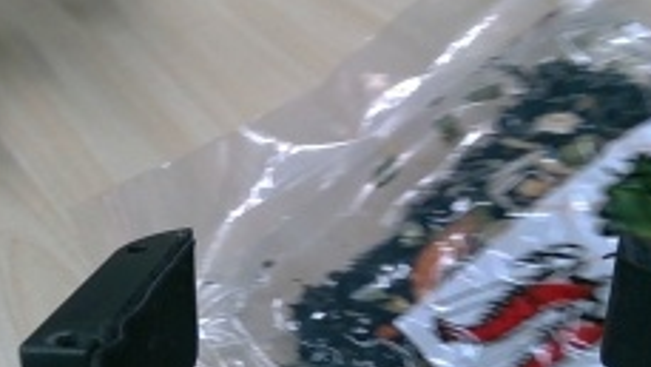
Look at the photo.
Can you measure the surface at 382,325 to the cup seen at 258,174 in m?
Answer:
no cup in view
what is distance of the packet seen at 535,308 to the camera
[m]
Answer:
0.147
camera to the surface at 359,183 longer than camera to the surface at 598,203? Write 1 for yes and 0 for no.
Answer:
1
